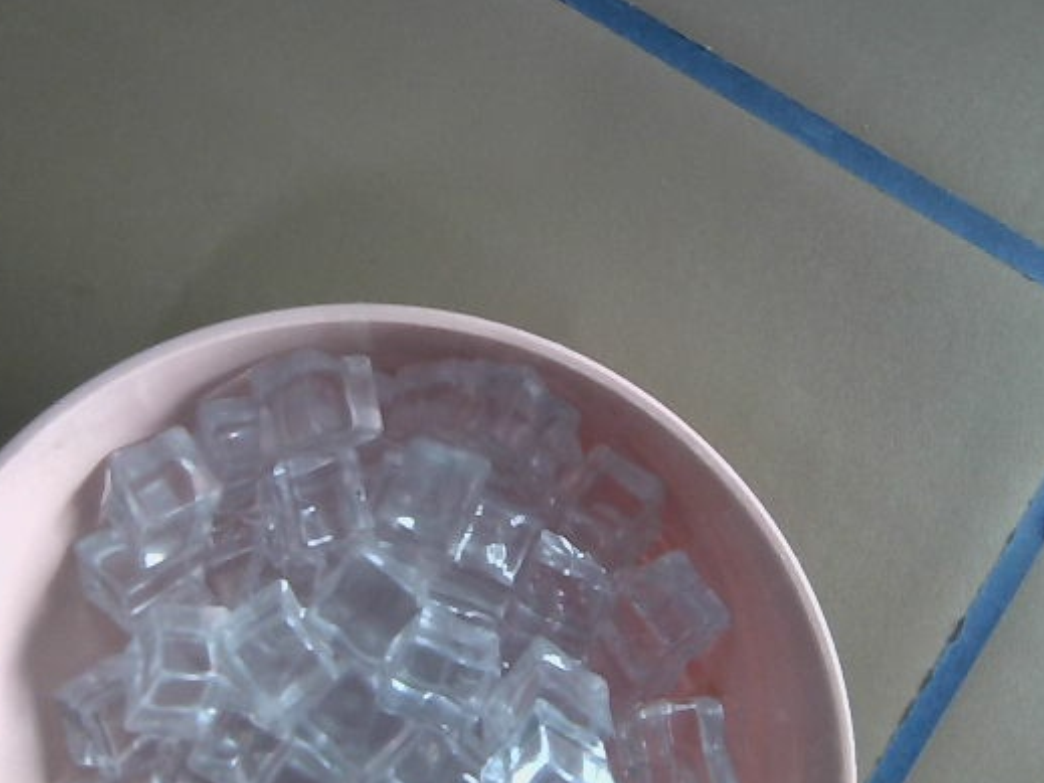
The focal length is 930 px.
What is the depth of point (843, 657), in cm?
28.9
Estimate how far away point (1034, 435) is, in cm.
29.0
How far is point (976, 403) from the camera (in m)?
0.289
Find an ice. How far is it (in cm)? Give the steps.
Pixel: (670, 745)
Endpoints: (619, 757), (727, 747)
Apparent size = sqrt((727 - 619)^2 + (757 - 747)^2) = 108 px
Real size ≈ 2.8 cm
Distance = focal length * real size / apparent size = 930 * 2.8 / 108 = 24.1 cm
